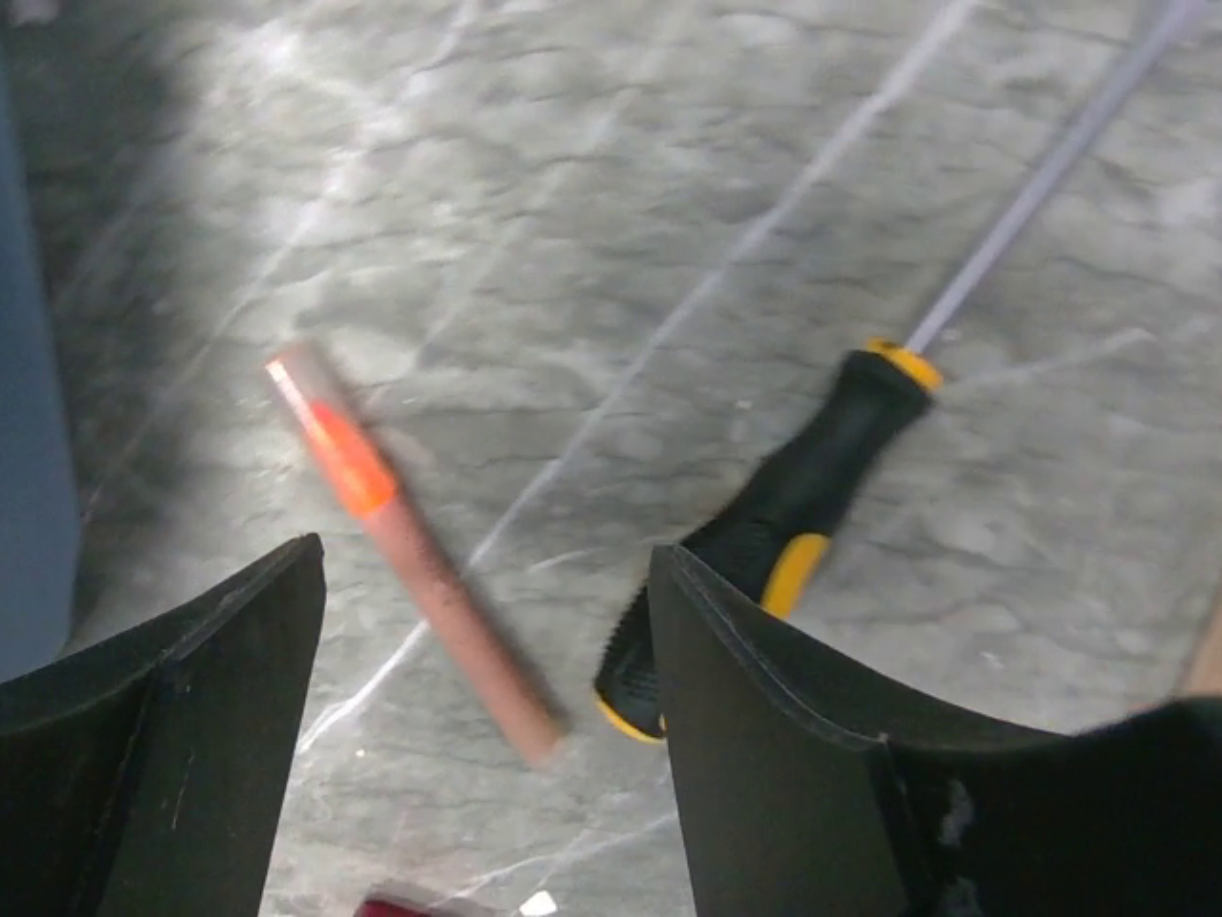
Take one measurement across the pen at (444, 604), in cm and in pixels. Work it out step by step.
True span: about 11.8 cm
Opposite edges: (281, 354), (546, 760)
Span in pixels = sqrt((546 - 281)^2 + (760 - 354)^2) = 485 px
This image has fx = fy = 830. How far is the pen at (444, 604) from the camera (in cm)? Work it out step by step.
Distance = focal length * true span / span in pixels = 830 * 11.8 / 485 = 20.2 cm
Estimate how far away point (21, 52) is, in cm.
16.2
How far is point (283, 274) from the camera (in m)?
0.177
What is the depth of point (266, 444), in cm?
18.7
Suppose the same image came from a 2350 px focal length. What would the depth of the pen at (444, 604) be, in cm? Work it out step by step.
Distance = focal length * true span / span in pixels = 2350 * 11.8 / 485 = 57.2 cm
